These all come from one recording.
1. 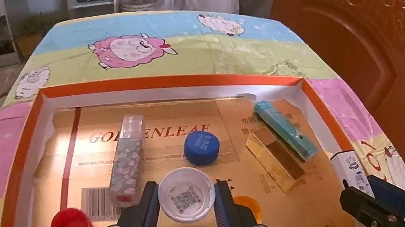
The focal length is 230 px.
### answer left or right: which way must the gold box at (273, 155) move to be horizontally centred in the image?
Left

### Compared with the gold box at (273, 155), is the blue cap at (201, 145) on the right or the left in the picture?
Left

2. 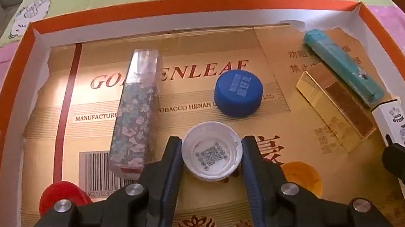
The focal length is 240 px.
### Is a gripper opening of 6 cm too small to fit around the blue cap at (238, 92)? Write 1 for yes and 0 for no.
0

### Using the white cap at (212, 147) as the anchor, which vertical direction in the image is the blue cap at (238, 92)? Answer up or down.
Up

